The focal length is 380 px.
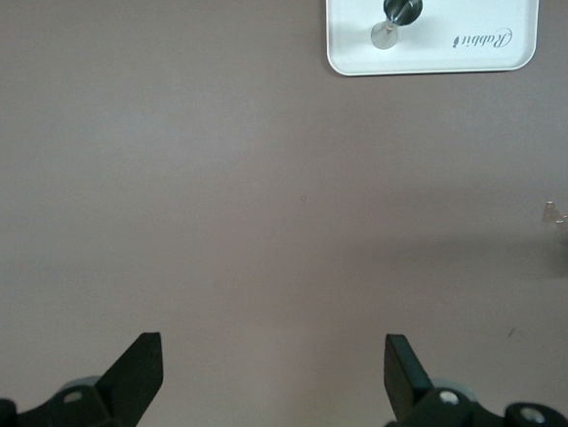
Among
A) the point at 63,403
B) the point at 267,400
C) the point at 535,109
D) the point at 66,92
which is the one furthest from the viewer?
the point at 267,400

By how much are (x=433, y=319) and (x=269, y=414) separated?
334 mm

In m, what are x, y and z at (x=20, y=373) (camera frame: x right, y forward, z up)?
(-0.472, 0.687, -0.286)

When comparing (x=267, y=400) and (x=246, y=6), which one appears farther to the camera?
(x=267, y=400)

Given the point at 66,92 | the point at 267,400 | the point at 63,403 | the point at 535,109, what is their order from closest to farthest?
the point at 63,403
the point at 535,109
the point at 66,92
the point at 267,400

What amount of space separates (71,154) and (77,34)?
0.19 meters

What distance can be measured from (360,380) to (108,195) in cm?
52.8

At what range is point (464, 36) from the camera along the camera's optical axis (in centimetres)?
55.6

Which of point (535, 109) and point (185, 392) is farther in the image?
point (185, 392)

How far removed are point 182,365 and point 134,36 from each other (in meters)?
0.55

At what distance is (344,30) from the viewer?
0.56 metres

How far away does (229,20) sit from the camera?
1.887ft

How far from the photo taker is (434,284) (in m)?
0.62

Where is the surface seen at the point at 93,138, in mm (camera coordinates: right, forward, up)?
(-306, 615, 121)

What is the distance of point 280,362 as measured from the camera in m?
0.65

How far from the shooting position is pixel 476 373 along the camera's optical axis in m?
0.64

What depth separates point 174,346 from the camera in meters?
0.66

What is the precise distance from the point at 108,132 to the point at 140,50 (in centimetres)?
13.7

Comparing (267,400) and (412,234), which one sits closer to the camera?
(412,234)

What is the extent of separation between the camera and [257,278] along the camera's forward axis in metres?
0.63

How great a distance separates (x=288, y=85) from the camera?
584 mm

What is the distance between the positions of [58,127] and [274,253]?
15.89 inches

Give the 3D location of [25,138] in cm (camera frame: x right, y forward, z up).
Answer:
(-41.8, 62.2, 12.2)
